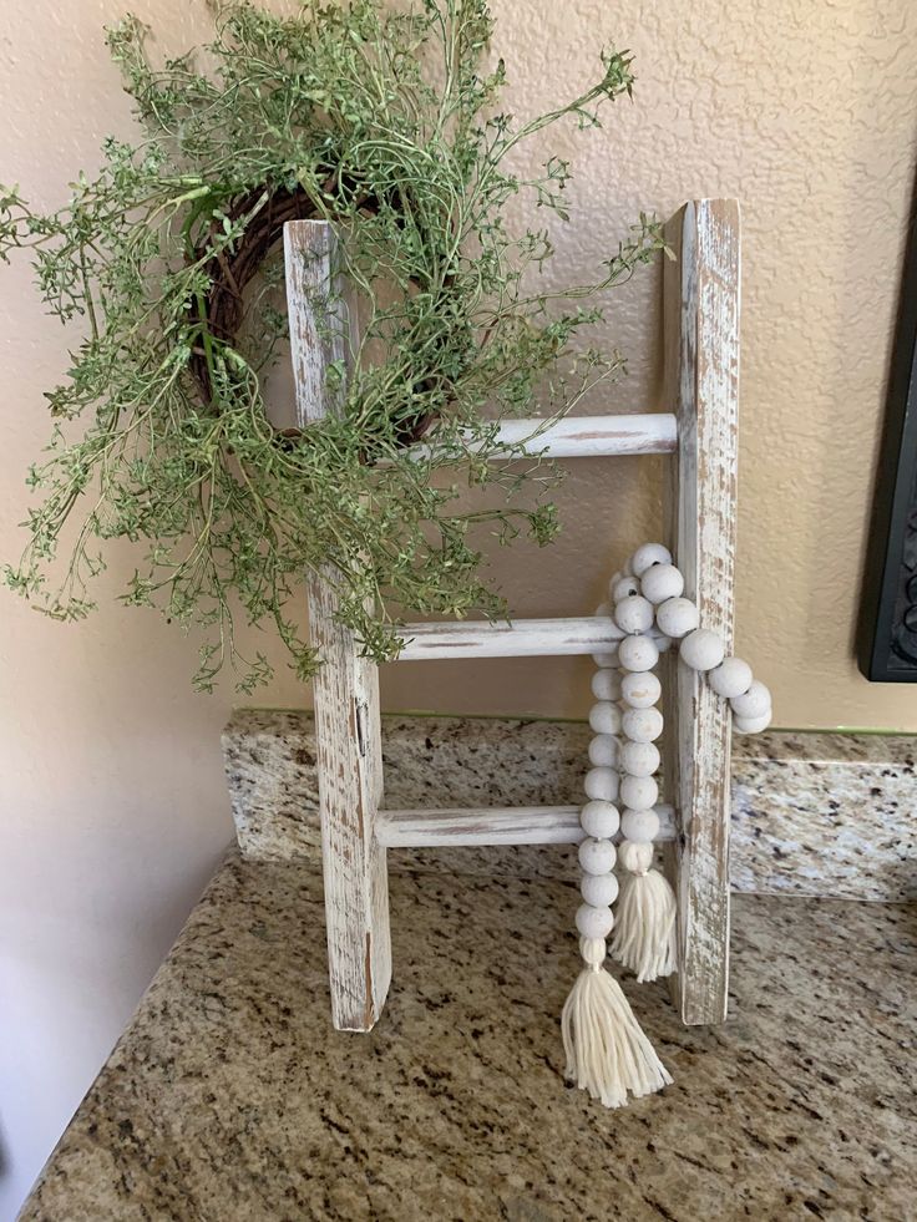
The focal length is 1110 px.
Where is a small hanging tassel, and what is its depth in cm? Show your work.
Position in the image: (607, 1037)
Opposite edges: (581, 939), (626, 1101)
Span in the image = √((626 - 581)² + (1101 - 939)²) = 168 px
True span ≈ 9.0 cm
Distance = focal length × true span / span in the image = 1110 × 9.0 / 168 = 59.5 cm
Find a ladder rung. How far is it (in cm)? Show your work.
Position in the image: (491, 827)
Opposite edges: (376, 830), (673, 822)
Span in the image = √((673 - 376)² + (830 - 822)²) = 297 px
True span ≈ 16.5 cm
Distance = focal length × true span / span in the image = 1110 × 16.5 / 297 = 61.7 cm
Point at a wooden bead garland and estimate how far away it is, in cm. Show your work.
Position in the image: (636, 817)
Opposite edges: (601, 1096), (665, 548)
Span in the image = √((665 - 601)² + (1096 - 548)²) = 552 px
True span ≈ 29.8 cm
Distance = focal length × true span / span in the image = 1110 × 29.8 / 552 = 59.9 cm
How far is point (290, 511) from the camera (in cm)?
52.7
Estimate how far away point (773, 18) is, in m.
0.577
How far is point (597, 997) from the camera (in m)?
0.603
